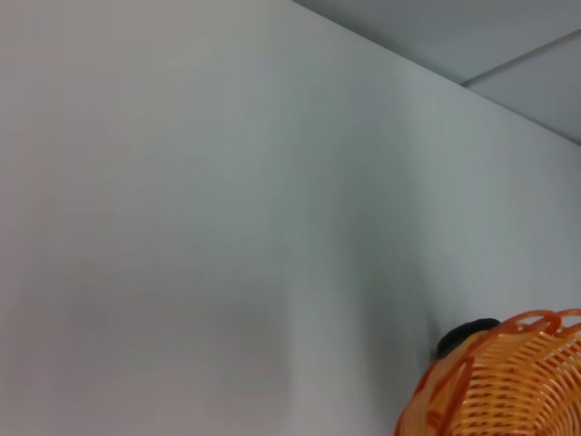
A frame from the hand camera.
Does the spot at column 369, row 337 sit beyond the 20cm mark from the camera?
yes
does the spot at column 546, row 39 sit closer to the lens than the spot at column 126, row 101 does
no
Please determine how far apart the spot at column 369, row 337 and the spot at column 355, row 31 are. Measure in centimetres. Reply in plain English.
In the real scene, the spot at column 369, row 337 and the spot at column 355, row 31 are separated by 22.0cm, point to point.
Is it the spot at column 197, row 69 or the spot at column 355, row 31 that's closer to the camera? Reply in plain English.
Of the spot at column 197, row 69 and the spot at column 355, row 31, the shallower in depth is the spot at column 197, row 69.
